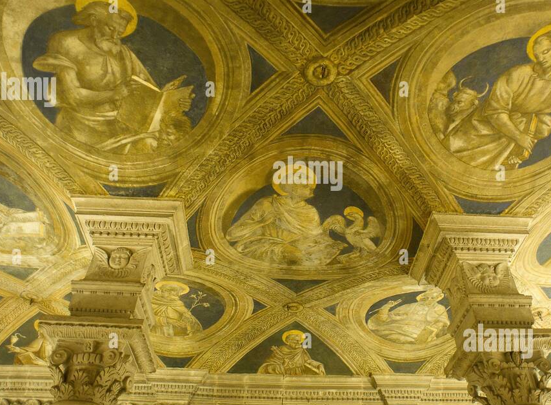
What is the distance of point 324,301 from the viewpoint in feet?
33.7

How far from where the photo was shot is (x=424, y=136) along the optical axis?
7181mm

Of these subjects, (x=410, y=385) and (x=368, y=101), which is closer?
(x=368, y=101)

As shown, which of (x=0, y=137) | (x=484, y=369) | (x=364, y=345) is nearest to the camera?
(x=484, y=369)

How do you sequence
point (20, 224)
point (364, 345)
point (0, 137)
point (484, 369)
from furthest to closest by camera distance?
point (364, 345) > point (20, 224) > point (0, 137) > point (484, 369)

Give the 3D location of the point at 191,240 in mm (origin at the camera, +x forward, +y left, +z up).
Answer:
(8707, 1446, -656)

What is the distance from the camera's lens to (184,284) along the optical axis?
1000 cm

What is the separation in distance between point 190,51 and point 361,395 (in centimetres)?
906

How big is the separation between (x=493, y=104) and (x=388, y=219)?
250cm

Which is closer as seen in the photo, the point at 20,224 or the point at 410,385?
the point at 20,224

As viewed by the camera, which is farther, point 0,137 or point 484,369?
point 0,137

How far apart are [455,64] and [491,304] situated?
3279 mm

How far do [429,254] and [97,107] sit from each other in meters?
5.47

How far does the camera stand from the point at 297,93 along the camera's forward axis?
276 inches

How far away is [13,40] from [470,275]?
6.81 metres

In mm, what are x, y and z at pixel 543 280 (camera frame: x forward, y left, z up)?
(9227, -5171, -1500)

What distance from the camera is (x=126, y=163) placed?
7.46 m

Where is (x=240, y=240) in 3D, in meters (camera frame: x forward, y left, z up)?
(8.90, 0.60, -0.69)

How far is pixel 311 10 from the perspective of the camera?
6.19m

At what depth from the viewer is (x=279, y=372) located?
39.3 ft

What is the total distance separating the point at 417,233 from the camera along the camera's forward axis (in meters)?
8.18

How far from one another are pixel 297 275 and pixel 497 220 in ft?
12.7

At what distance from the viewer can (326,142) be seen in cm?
752
